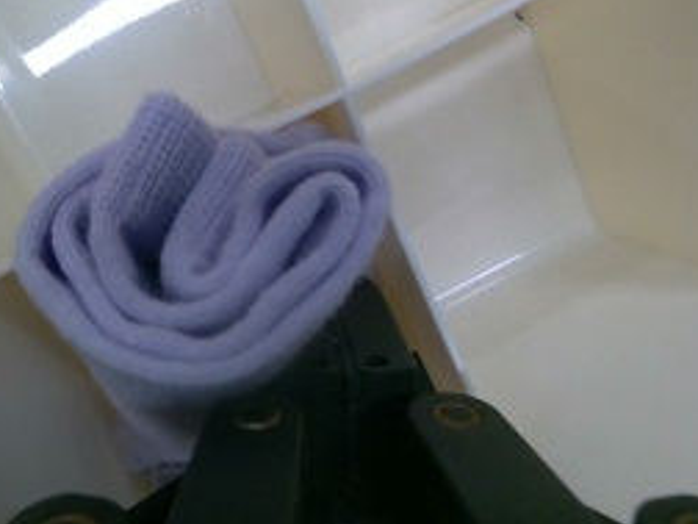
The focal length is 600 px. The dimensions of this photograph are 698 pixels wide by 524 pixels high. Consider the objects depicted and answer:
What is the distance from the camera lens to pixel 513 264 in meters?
0.150

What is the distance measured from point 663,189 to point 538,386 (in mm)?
46

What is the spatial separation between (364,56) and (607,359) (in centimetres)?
7.6

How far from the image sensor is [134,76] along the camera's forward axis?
0.117 m

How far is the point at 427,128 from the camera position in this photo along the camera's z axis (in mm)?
137

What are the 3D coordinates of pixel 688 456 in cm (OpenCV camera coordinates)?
(4.7, 2.7, 9.1)

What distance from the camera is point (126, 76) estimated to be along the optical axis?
4.57 inches

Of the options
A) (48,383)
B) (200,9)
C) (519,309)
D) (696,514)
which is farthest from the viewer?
(519,309)

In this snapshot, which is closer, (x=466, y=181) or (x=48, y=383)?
(x=48, y=383)

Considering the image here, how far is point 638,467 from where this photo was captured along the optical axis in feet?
0.303

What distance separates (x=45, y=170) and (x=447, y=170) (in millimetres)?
87

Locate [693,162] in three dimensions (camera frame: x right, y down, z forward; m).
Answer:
(0.060, -0.017, 0.116)

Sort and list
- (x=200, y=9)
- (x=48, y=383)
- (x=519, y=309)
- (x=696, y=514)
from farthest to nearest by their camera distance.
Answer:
(x=519, y=309)
(x=200, y=9)
(x=48, y=383)
(x=696, y=514)

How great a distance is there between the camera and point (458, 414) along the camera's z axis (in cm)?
7.3

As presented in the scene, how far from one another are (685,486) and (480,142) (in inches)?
3.18

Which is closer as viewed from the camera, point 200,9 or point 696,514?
point 696,514

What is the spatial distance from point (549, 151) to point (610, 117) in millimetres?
18

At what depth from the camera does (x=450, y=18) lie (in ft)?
0.436

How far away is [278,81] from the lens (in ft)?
0.406

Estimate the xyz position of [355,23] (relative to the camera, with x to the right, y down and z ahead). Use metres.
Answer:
(0.001, -0.049, 0.127)

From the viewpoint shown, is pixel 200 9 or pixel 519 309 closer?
pixel 200 9

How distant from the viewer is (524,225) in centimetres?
15.0

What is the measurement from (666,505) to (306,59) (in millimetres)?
97
